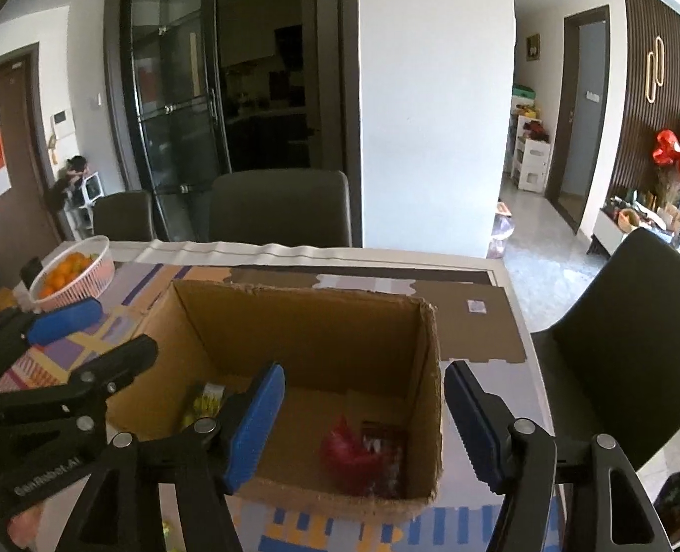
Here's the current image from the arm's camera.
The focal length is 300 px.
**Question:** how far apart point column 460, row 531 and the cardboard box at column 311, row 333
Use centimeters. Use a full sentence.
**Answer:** Between point column 460, row 531 and the cardboard box at column 311, row 333, the distance is 23.0 cm.

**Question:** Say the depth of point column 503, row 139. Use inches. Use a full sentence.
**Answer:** The distance from the camera to point column 503, row 139 is 39.1 in.

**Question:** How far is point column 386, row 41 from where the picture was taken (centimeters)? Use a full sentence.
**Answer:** The distance between the lens and point column 386, row 41 is 87.7 cm.

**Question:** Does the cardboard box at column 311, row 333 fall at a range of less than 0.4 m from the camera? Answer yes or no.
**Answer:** Yes.

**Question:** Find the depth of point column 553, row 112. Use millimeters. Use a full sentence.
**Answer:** Point column 553, row 112 lies at roughly 2257 mm from the camera.

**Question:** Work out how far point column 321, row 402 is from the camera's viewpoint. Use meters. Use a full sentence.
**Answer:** Along the camera's viewing axis, point column 321, row 402 is 0.303 m out.

